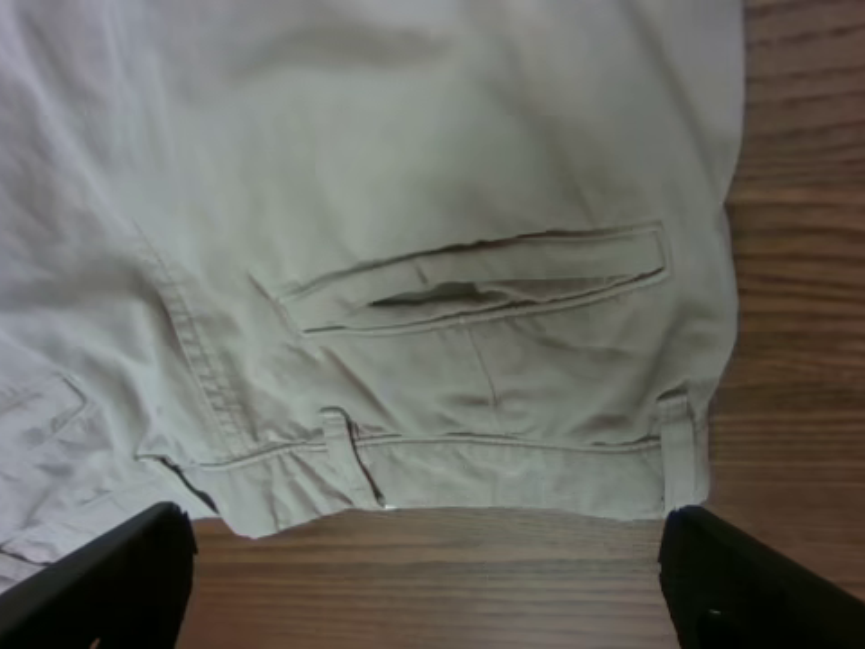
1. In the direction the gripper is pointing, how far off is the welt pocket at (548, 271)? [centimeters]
13.6 centimeters.
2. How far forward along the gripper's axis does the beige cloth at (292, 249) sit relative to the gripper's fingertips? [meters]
0.159 meters.
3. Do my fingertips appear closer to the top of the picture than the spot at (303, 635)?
Yes.
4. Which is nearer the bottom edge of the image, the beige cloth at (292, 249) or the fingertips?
The fingertips.
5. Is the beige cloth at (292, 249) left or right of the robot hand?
Left.
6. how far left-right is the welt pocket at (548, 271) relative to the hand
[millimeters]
Right 45 millimeters.
